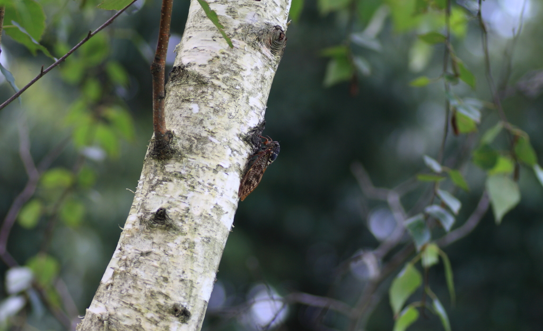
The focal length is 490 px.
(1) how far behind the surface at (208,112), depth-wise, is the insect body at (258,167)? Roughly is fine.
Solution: 6 cm.
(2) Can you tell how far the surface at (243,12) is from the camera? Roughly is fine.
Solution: 36 cm.
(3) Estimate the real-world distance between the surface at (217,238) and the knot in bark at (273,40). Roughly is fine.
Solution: 15 cm.
